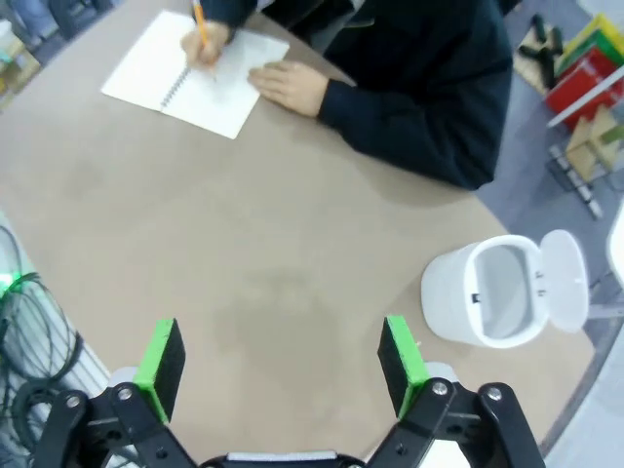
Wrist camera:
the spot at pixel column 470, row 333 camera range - 37.7 cm
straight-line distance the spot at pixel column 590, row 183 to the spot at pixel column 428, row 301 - 184.2 cm
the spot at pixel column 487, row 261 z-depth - 48.9 cm
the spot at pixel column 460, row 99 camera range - 44.6 cm
